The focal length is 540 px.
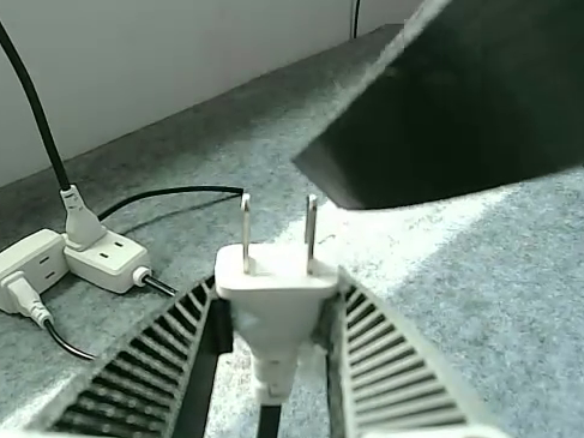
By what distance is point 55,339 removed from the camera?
284mm

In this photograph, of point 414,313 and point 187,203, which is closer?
point 414,313

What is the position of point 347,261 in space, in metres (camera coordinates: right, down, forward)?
(0.033, 0.025, 0.331)

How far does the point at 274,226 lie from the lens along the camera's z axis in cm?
36.9

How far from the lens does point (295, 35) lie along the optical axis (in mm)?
632

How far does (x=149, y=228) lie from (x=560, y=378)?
0.864 ft

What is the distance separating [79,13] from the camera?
0.45 m

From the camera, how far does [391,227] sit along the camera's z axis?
35.6 centimetres

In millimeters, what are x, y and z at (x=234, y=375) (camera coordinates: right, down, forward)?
(-28, 76, 267)

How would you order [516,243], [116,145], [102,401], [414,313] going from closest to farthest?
1. [102,401]
2. [414,313]
3. [516,243]
4. [116,145]

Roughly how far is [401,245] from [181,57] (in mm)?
315

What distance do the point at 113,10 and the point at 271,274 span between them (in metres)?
0.43

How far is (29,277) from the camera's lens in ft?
1.04

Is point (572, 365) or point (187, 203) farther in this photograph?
point (187, 203)

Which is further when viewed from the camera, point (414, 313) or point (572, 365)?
point (414, 313)

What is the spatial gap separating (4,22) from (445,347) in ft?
1.28

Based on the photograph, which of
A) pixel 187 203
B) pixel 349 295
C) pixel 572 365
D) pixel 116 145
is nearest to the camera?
pixel 349 295

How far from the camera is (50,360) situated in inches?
11.20

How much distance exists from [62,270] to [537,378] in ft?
0.89

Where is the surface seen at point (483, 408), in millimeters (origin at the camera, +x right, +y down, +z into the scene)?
(29, 29, 86)

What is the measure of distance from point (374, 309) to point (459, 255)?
0.23 metres

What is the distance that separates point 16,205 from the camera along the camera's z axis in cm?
42.1

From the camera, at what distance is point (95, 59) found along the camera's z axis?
46.9cm
